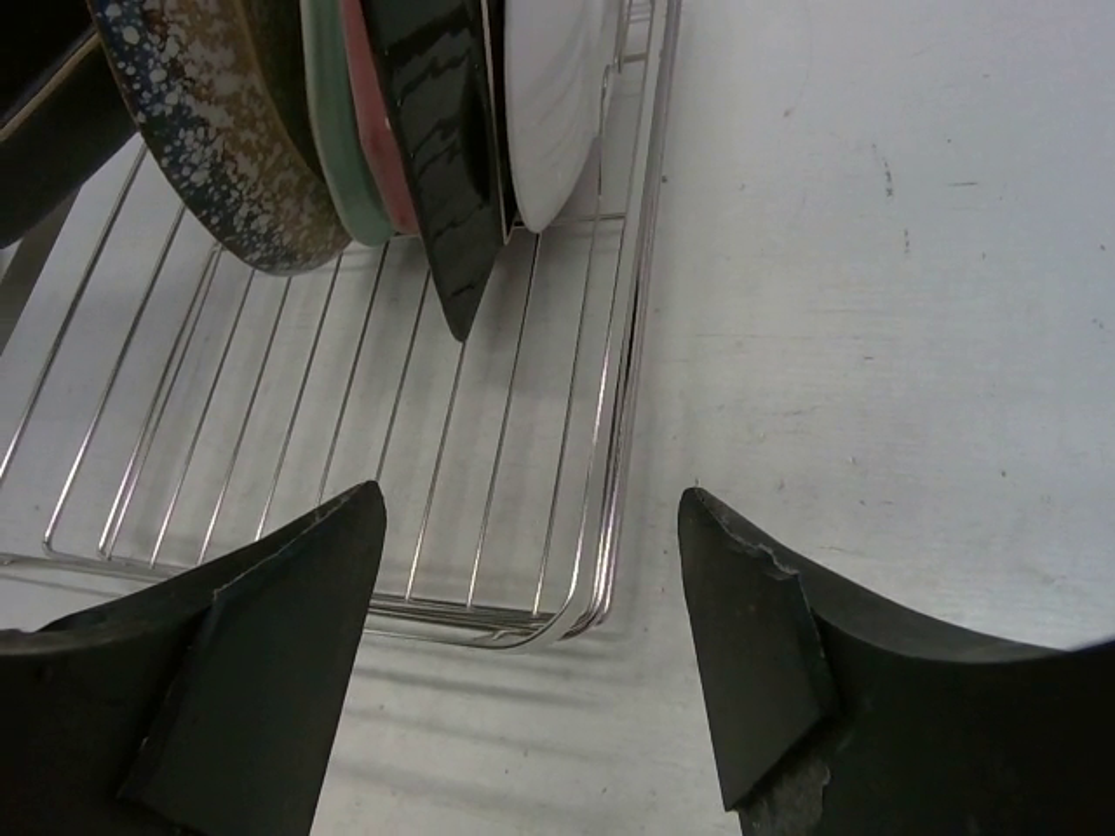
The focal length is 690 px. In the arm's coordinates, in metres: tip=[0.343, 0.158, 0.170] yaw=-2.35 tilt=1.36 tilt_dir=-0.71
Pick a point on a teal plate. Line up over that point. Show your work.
Teal plate: pixel (354, 192)
Going straight down, the gripper lands at: (663, 626)
Gap right in the picture ≈ -0.095 m
Gap up in the picture ≈ 0.159 m
Picture right, in the arm's axes = (cos(yaw), sin(yaw)) = (cos(-2.35), sin(-2.35)) = (-0.703, -0.711)
Picture up, in the arm's axes = (-sin(yaw), cos(yaw)) = (0.711, -0.703)
Move = gap right * picture right + gap up * picture up = -0.095 * (-0.703, -0.711) + 0.159 * (0.711, -0.703) = (0.180, -0.044) m
Target = tip + move = (0.343, 0.158) + (0.180, -0.044) = (0.523, 0.114) m
Length of the move = sqrt(0.180^2 + (-0.044)^2) = 0.185 m
Lined up before moving (within 0.02 m)? 0.185 >= 0.02, so no
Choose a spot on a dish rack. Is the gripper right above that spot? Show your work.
Dish rack: pixel (192, 399)
Going straight down, the gripper lands at: (663, 626)
Gap right in the picture ≈ -0.276 m
Gap up in the picture ≈ 0.146 m
Picture right, in the arm's axes = (cos(yaw), sin(yaw)) = (cos(-2.35), sin(-2.35)) = (-0.703, -0.711)
Picture up, in the arm's axes = (-sin(yaw), cos(yaw)) = (0.711, -0.703)
Move = gap right * picture right + gap up * picture up = -0.276 * (-0.703, -0.711) + 0.146 * (0.711, -0.703) = (0.298, 0.094) m
Target = tip + move = (0.343, 0.158) + (0.298, 0.094) = (0.641, 0.252) m
Length of the move = sqrt(0.298^2 + 0.094^2) = 0.312 m
Lined up (within 0.02 m)? 0.312 >= 0.02, so no
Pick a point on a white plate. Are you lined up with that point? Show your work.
White plate: pixel (560, 44)
Going straight down, the gripper lands at: (663, 626)
Gap right in the picture ≈ 0.002 m
Gap up in the picture ≈ 0.171 m
Picture right, in the arm's axes = (cos(yaw), sin(yaw)) = (cos(-2.35), sin(-2.35)) = (-0.703, -0.711)
Picture up, in the arm's axes = (-sin(yaw), cos(yaw)) = (0.711, -0.703)
Move = gap right * picture right + gap up * picture up = 0.002 * (-0.703, -0.711) + 0.171 * (0.711, -0.703) = (0.120, -0.122) m
Target = tip + move = (0.343, 0.158) + (0.120, -0.122) = (0.463, 0.036) m
Length of the move = sqrt(0.120^2 + (-0.122)^2) = 0.171 m
Lined up (within 0.02 m)? 0.171 >= 0.02, so no
